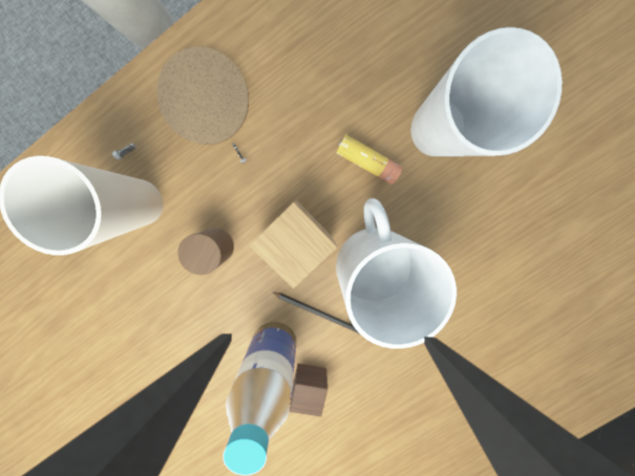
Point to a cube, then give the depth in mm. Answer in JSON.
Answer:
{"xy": [294, 244], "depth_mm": 249}

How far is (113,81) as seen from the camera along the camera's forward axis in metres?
0.278

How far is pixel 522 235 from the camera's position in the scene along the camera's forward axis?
311 mm

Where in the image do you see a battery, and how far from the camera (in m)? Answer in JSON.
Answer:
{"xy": [368, 159], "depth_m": 0.274}

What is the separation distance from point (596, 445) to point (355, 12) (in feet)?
2.169

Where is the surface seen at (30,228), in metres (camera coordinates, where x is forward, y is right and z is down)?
(0.209, -0.225, -0.008)

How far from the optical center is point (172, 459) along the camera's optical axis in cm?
35.6

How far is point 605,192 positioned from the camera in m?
0.304

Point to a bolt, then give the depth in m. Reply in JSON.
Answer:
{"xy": [242, 159], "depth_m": 0.286}

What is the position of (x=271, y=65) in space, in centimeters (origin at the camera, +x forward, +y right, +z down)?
(27.7, -4.7, -17.9)

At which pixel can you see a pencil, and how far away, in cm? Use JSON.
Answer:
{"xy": [316, 311], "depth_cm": 31.6}

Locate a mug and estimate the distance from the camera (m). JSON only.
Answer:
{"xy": [393, 284], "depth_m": 0.315}

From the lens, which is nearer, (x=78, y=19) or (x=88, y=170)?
(x=88, y=170)

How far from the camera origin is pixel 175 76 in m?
0.274

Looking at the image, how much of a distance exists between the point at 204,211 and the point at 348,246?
0.169m

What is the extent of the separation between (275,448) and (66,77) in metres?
1.396

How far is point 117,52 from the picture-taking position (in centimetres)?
98.4

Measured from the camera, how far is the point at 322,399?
0.987ft

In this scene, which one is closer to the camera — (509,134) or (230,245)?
(509,134)

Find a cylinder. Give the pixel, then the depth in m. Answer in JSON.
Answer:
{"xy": [205, 251], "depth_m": 0.262}

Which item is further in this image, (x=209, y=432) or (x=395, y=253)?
(x=209, y=432)

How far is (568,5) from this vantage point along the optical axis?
27.2cm

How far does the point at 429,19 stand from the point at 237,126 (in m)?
0.226
